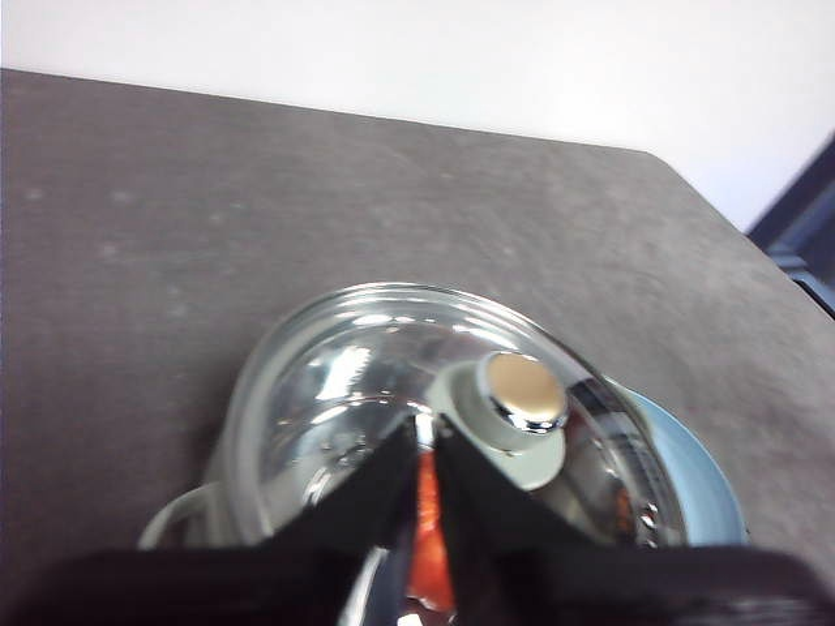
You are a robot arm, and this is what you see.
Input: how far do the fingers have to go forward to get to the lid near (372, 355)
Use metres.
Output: 0.208 meters
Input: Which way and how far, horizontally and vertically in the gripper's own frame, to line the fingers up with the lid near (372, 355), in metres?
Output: 0.033 meters left, then 0.076 meters down
